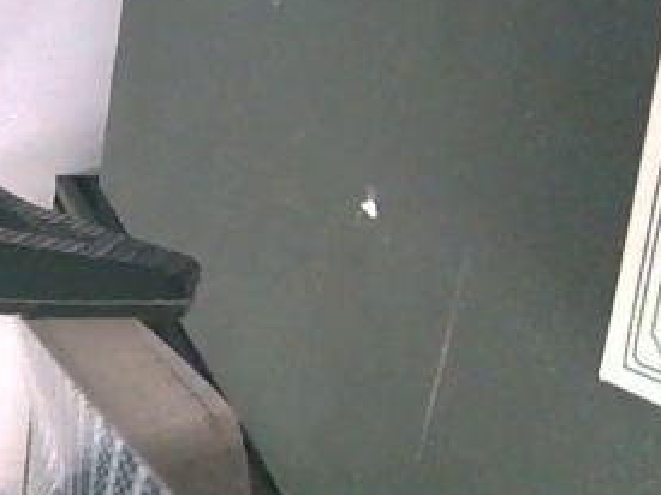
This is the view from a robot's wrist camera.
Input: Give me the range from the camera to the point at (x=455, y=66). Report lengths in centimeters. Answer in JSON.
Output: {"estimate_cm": 24.1}
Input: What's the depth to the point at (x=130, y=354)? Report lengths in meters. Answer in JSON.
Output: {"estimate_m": 0.115}
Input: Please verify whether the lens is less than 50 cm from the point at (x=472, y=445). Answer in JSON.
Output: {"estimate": true}
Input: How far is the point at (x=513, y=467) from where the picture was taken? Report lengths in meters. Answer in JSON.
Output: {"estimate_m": 0.224}
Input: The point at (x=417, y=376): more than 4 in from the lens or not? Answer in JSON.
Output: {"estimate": true}
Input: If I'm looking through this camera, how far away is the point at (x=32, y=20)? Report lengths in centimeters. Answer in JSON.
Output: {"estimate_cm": 52.1}
